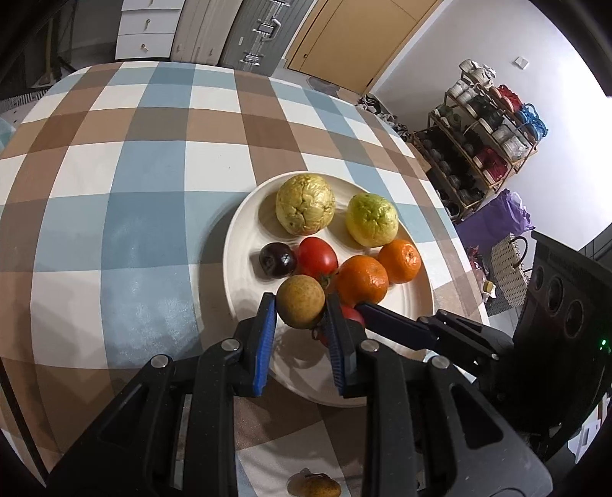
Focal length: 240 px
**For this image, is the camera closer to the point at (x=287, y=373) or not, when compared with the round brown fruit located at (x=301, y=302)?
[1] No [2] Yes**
1

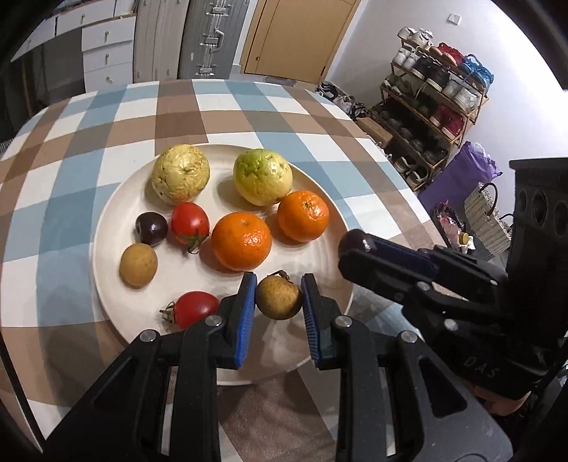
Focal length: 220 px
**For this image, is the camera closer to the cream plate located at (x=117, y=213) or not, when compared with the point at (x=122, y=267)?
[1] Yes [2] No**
2

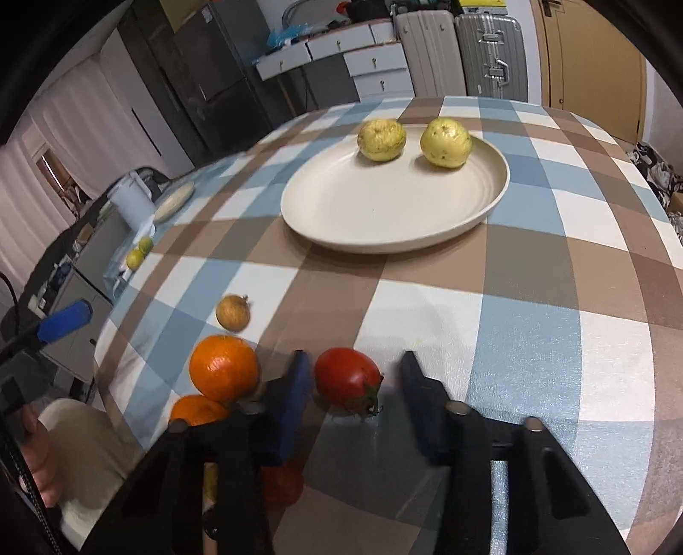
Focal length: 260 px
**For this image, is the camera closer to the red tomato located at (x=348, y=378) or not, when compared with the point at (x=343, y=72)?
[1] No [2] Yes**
2

